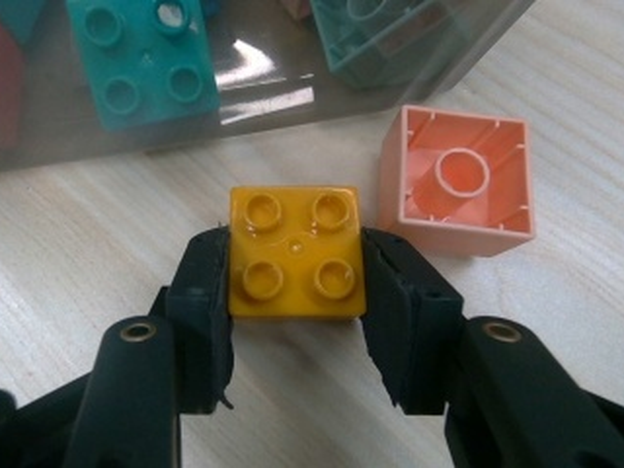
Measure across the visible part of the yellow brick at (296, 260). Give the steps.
True size: about 2.8 cm
Edges: (296, 188), (296, 316)
Size in the image = 316 - 188 = 128 px
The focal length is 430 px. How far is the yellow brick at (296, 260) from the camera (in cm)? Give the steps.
Depth = focal length * true size / size in the image = 430 * 2.8 / 128 = 9.4 cm
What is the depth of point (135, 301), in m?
0.117
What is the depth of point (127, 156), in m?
0.129
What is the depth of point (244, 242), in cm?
9.0
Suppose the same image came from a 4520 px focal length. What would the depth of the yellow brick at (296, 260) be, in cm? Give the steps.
Depth = focal length * true size / size in the image = 4520 * 2.8 / 128 = 98.9 cm
